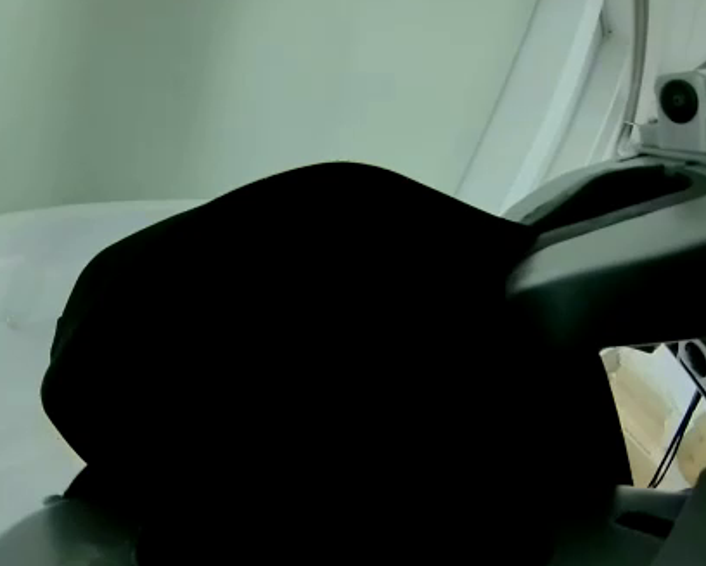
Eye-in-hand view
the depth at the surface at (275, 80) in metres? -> In this image, the depth of the surface at (275, 80) is roughly 0.387 meters.
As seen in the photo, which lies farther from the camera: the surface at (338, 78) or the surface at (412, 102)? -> Comparing the surface at (338, 78) with the surface at (412, 102), the object at greater depth is the surface at (412, 102).
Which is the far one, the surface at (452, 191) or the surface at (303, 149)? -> Comparing the surface at (452, 191) with the surface at (303, 149), the object at greater depth is the surface at (452, 191).
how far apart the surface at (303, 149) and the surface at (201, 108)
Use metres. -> The straight-line distance between the surface at (303, 149) and the surface at (201, 108) is 0.207 meters.
